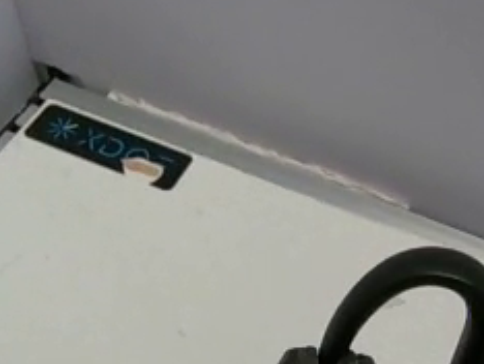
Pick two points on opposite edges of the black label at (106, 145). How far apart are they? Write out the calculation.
Actual size ≈ 11.2 cm
Edge pixels: (36, 118), (183, 175)
Apparent size = √((183 − 36)² + (175 − 118)²) = 158 px
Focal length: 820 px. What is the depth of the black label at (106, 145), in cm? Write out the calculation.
Depth = focal length × actual size ÷ apparent size = 820 × 11.2 ÷ 158 = 58.1 cm
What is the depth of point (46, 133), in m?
0.548
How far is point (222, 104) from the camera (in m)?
0.554
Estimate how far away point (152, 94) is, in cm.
57.2
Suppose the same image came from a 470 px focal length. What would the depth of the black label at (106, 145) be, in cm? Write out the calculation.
Depth = focal length × actual size ÷ apparent size = 470 × 11.2 ÷ 158 = 33.3 cm
